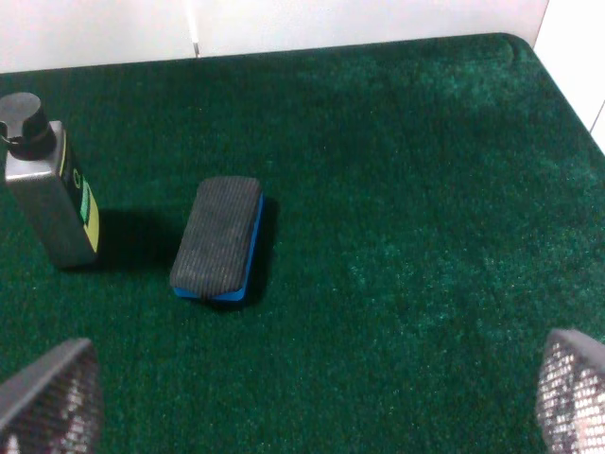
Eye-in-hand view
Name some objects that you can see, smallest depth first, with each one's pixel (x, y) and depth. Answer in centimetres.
- gray pump bottle: [43, 174], 39.0 cm
- blue chalkboard eraser: [214, 259], 43.0 cm

